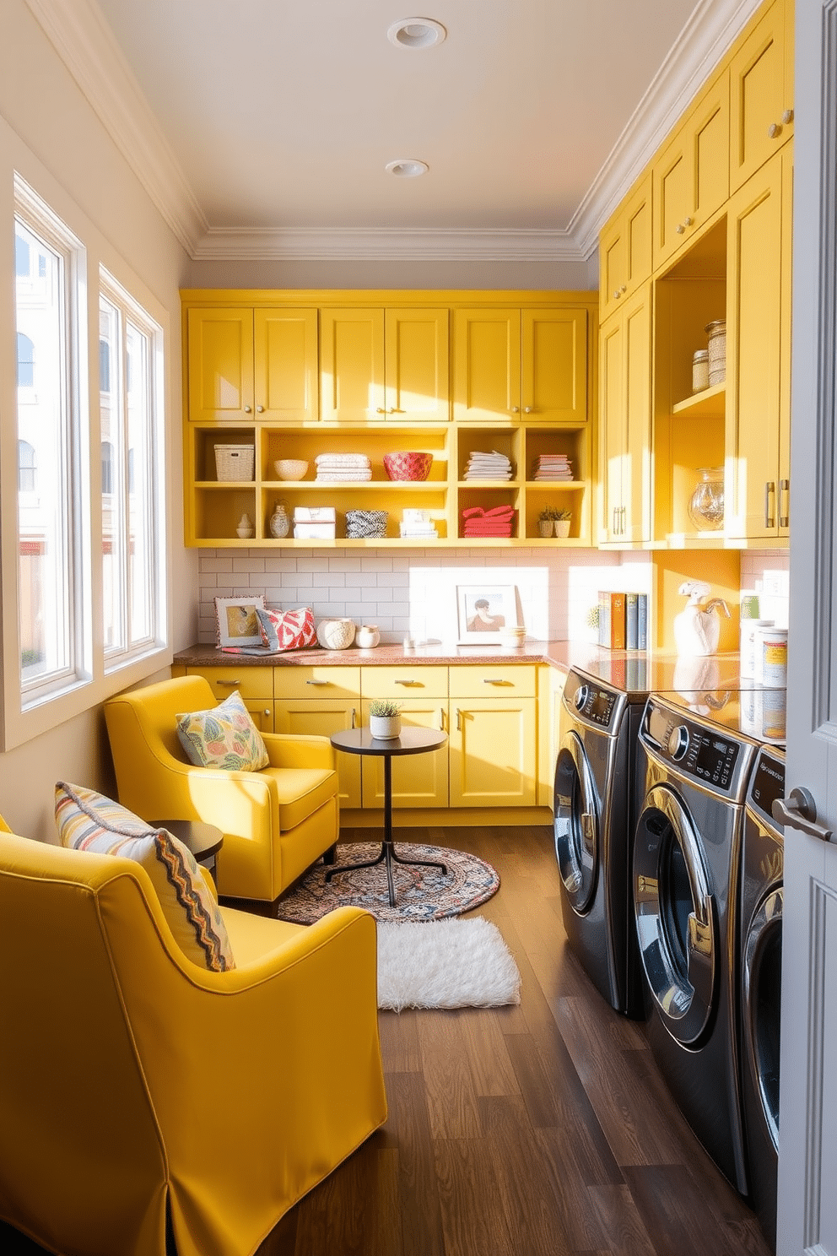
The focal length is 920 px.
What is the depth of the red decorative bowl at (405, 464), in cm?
487.1
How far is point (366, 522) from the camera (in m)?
4.85
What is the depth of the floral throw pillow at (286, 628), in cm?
476.6
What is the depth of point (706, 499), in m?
3.35
